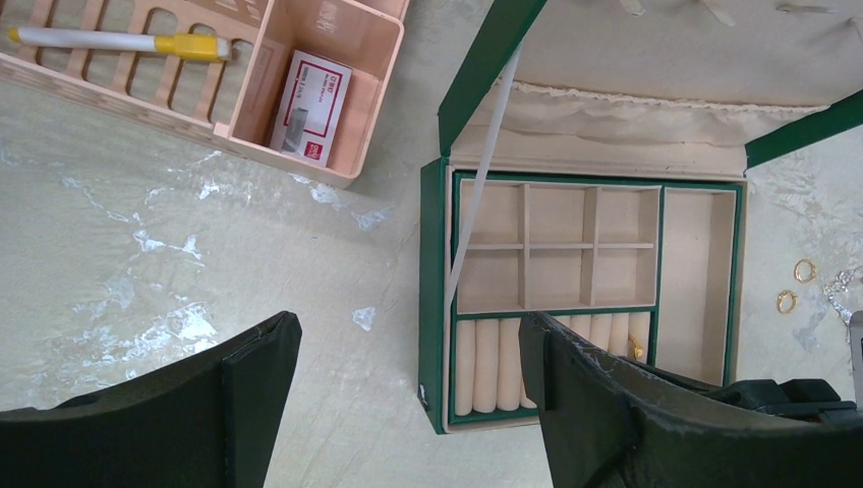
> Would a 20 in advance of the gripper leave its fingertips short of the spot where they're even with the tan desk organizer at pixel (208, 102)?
no
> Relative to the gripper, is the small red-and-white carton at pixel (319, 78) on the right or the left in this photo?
left
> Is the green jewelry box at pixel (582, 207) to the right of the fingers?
yes
